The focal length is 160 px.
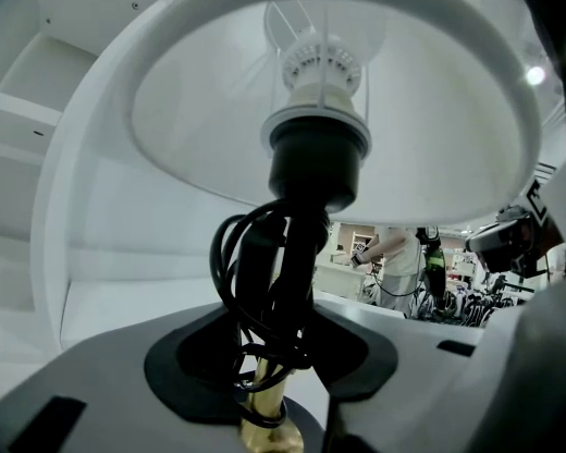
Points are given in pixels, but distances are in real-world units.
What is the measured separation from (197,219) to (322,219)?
1.522ft

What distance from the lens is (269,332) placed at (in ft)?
0.29

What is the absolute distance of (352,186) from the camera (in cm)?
8.4

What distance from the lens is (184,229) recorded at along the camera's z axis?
42.4 cm

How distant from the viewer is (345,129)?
8.4 cm

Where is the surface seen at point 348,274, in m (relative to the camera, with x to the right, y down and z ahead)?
(0.517, 0.378, 1.218)

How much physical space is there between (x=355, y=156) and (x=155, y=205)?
0.44 meters

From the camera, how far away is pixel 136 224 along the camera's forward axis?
30.9cm

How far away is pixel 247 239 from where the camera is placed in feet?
0.29

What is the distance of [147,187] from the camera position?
0.32 metres

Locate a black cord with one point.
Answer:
(218, 268)

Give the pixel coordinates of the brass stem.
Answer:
(270, 428)

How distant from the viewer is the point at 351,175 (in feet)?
0.27

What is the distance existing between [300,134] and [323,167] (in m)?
0.02

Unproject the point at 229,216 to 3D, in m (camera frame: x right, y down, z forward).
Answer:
(-0.191, -0.037, 0.564)
